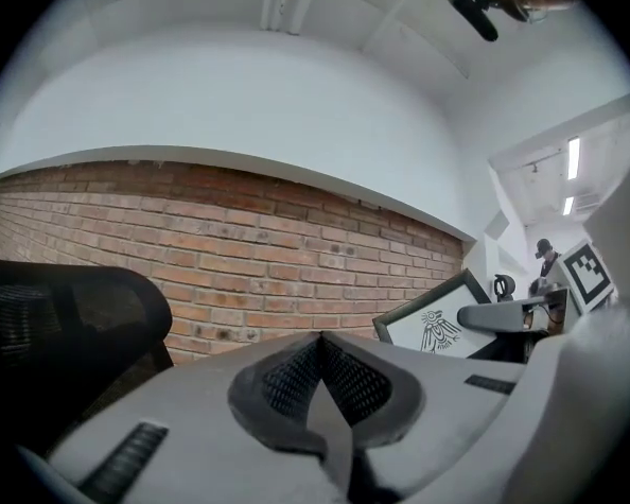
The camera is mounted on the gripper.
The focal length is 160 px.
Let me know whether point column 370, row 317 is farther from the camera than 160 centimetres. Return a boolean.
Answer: False
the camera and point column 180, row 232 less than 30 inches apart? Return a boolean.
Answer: True
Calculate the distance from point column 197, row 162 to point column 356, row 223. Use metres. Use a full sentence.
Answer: Point column 356, row 223 lies at a distance from point column 197, row 162 of about 0.690 metres.
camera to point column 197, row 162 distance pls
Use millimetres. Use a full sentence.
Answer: The depth of point column 197, row 162 is 463 millimetres.
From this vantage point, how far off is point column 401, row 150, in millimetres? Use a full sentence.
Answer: In camera coordinates, point column 401, row 150 has a depth of 683 millimetres.
